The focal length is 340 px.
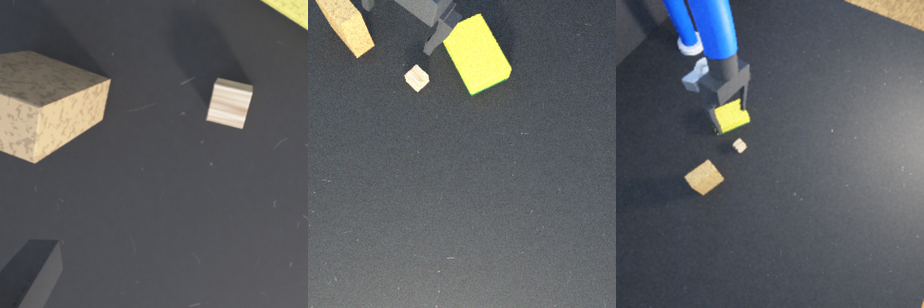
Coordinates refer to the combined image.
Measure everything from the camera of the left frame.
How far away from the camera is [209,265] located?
0.982ft

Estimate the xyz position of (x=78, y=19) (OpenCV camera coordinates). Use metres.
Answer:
(-0.055, -0.098, 0.252)

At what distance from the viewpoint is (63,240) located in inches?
13.20

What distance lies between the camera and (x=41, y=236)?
34.1 cm

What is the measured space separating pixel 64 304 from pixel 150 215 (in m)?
0.160

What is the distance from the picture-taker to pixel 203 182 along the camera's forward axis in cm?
27.2

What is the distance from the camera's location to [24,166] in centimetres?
31.5

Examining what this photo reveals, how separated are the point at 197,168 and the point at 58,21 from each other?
152 mm

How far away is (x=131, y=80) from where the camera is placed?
0.257 meters

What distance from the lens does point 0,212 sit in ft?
1.126

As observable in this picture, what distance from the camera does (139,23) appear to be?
0.241 metres

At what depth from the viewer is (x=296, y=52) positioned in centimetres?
21.9

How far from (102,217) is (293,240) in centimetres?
16.8

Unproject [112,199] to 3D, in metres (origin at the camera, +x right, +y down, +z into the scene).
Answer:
(-0.037, 0.040, 0.302)

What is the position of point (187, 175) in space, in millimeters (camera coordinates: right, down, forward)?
(27, 18, 273)
